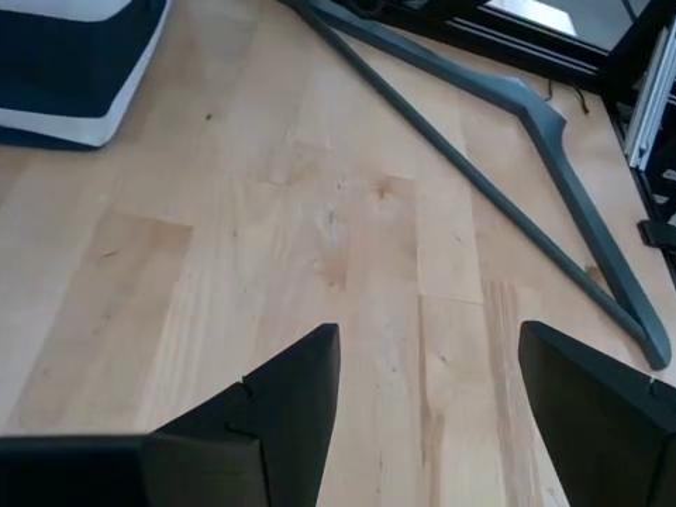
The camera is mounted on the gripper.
From where the picture was taken, pixel column 238, row 58 is about 0.366 m away.
Looking through the camera, pixel column 265, row 200 is about 0.298 m away.
Looking through the camera, pixel column 296, row 218 is about 0.295 m away.
Pixel column 528, row 361 lies at roughly 0.097 m from the camera.
Between pixel column 280, row 473 and pixel column 372, row 33, the one that comes first in depth is pixel column 280, row 473.
Pixel column 265, row 200 and pixel column 593, row 468 are 0.253 m apart.
Pixel column 593, row 468 appears at a camera distance of 0.071 m.
